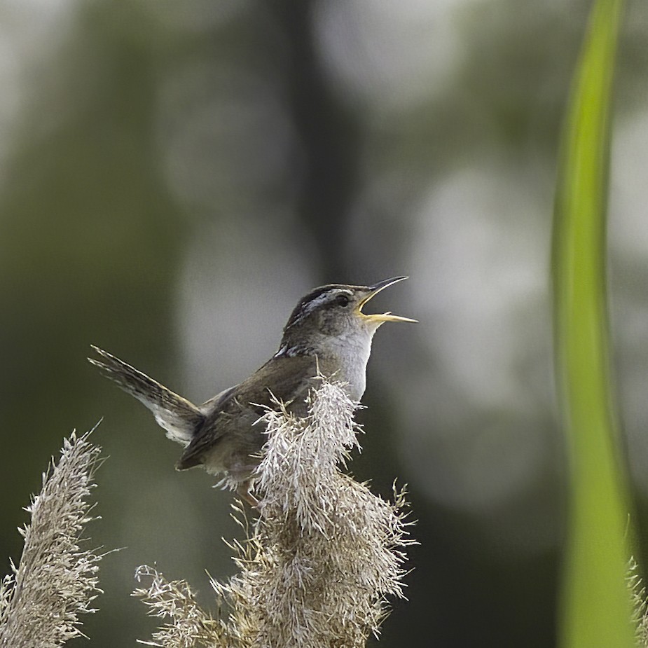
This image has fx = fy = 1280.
<question>how far away is the small brown bird from the camera in this shot
Answer in a sentence.</question>
<answer>That's 395 mm.</answer>
<question>Is the spot at pixel 373,380 in excess of 180 mm from the lens?</question>
<answer>Yep.</answer>
<question>Camera-to-spot at pixel 622,333 range? Tell me briefly.</question>
<answer>Estimated at 434 mm.</answer>
<question>Could you work out the distance between the spot at pixel 499,334 and the small brown bird located at 282,377? Answer in a sentence.</question>
<answer>That's roughly 77 mm.</answer>
<question>How far away from the viewer does the spot at pixel 499,334 sit? Tell me briefly.</question>
<answer>About 428 mm from the camera.</answer>
<question>Quick sanity check: the spot at pixel 256,102 more than 600 mm out from the camera?</question>
<answer>Nope.</answer>
